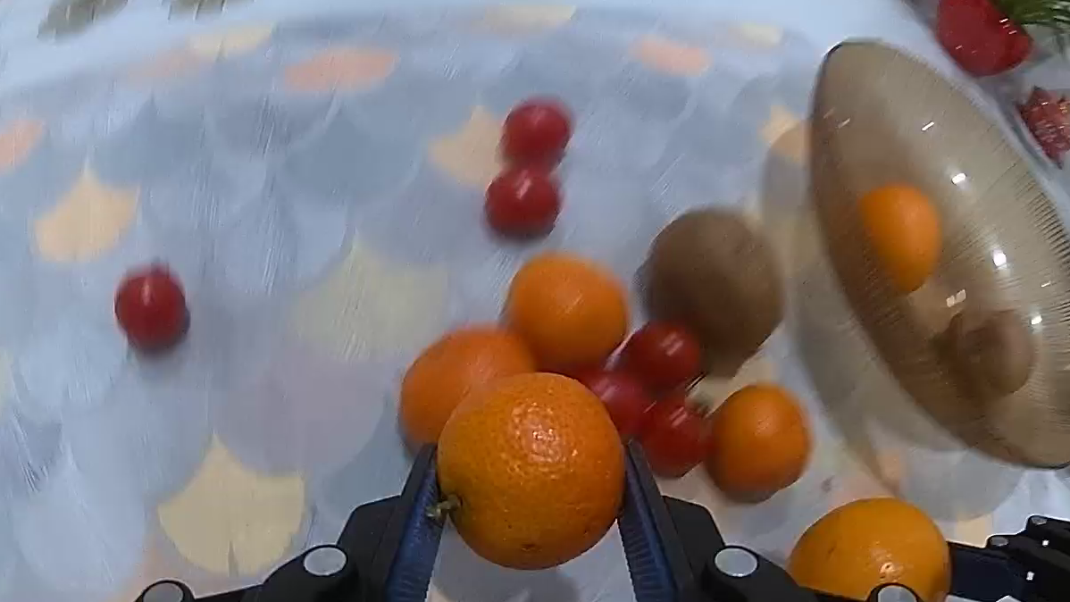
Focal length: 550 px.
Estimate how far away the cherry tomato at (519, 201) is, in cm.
22.0
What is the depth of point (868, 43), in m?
0.255
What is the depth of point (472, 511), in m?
0.101
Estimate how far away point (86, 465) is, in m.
0.149
